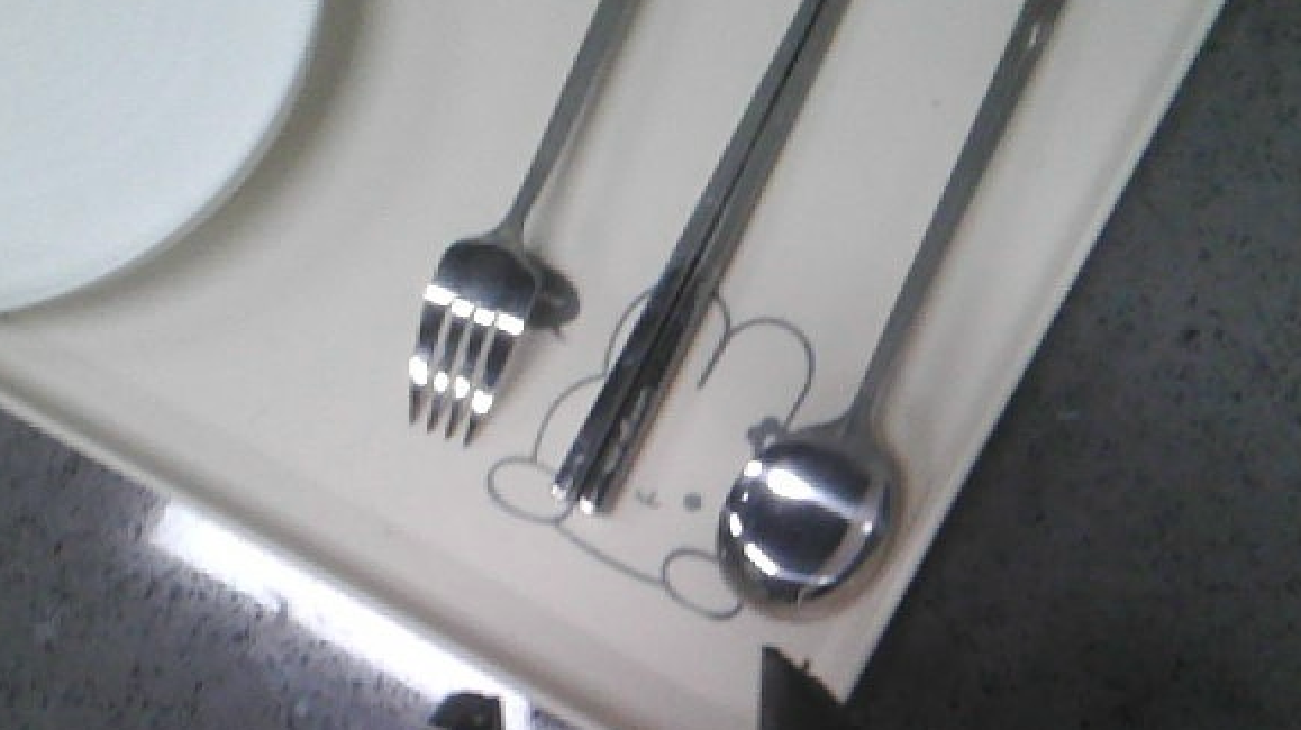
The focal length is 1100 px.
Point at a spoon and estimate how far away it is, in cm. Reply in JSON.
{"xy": [814, 504], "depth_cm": 24.8}
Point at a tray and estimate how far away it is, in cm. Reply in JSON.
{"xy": [230, 373], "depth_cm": 27.4}
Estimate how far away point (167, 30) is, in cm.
28.4
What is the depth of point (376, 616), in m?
0.267
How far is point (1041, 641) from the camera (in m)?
0.252
